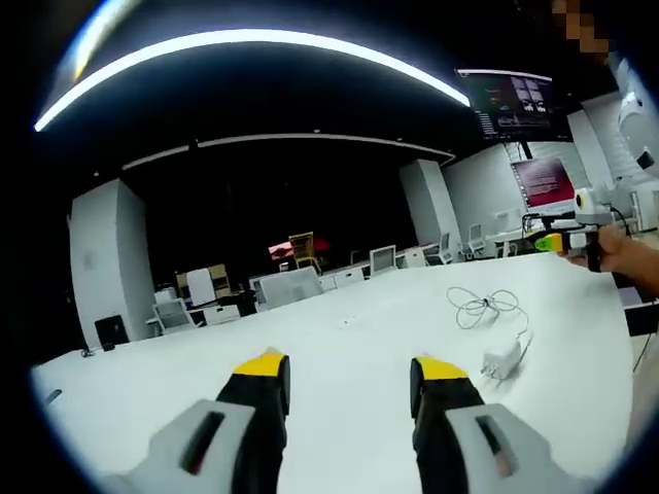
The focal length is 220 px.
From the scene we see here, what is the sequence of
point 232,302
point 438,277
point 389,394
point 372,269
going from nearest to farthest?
point 389,394 < point 438,277 < point 232,302 < point 372,269

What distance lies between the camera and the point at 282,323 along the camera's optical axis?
697 mm

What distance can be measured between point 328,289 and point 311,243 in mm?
773

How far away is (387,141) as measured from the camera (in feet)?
10.456

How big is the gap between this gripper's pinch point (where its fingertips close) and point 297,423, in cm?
17.1

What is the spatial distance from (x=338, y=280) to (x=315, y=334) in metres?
2.111

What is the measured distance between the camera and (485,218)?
12.997 feet

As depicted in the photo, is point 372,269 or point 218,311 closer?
point 218,311

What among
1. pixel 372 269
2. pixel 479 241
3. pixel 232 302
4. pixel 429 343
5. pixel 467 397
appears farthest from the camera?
pixel 479 241

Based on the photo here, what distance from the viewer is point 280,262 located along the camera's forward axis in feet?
12.762

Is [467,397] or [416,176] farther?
[416,176]

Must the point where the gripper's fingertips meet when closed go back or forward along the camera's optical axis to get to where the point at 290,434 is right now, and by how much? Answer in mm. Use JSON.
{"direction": "forward", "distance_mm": 48}

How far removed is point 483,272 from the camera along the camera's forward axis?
2.158 ft

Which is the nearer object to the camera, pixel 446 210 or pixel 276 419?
pixel 276 419

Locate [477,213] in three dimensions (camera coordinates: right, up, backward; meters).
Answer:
(2.893, 0.895, -4.108)

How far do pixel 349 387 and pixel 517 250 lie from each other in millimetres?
2509

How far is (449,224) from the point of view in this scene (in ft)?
13.667

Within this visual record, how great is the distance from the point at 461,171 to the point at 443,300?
487.9 cm

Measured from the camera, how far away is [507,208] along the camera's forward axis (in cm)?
347.1

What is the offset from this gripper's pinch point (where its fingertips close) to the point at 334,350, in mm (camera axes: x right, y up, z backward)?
(-21, -140, -276)

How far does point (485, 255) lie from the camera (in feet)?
12.540

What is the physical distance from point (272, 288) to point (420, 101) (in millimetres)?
3264

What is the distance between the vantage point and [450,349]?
278 millimetres

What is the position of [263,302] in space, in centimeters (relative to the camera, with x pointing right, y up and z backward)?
(-67.0, -38.8, -164.3)

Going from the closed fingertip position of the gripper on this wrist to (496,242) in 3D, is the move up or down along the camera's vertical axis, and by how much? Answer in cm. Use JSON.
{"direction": "up", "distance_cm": 18.7}

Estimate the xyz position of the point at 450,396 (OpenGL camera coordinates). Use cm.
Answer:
(4.1, -5.6, -6.5)

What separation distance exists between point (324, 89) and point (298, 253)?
2.217m
